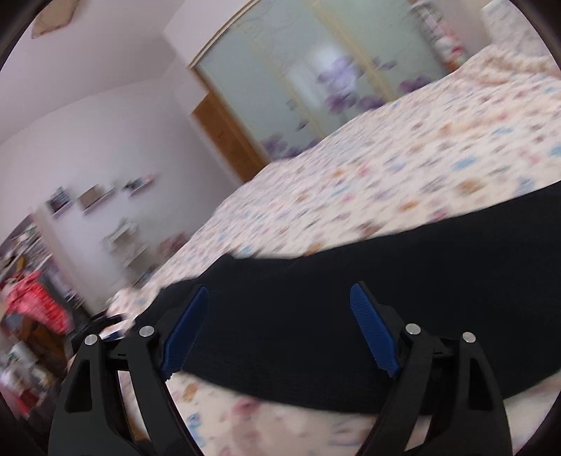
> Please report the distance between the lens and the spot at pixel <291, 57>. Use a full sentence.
The range from the camera to the spot at pixel <291, 57> is 1.707 m.
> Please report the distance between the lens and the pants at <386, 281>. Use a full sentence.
The range from the camera to the pants at <386, 281> is 0.179 m.
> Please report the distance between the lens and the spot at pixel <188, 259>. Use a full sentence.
The range from the camera to the spot at pixel <188, 259> is 0.780 m.
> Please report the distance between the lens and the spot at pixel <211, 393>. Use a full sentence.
The range from the camera to the spot at pixel <211, 393> is 0.172 m.
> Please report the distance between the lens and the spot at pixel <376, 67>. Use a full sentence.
The range from the camera to the spot at pixel <376, 67> is 1.459 m.
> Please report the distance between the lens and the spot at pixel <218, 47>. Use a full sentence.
The range from the camera to the spot at pixel <218, 47> is 1.851 m.
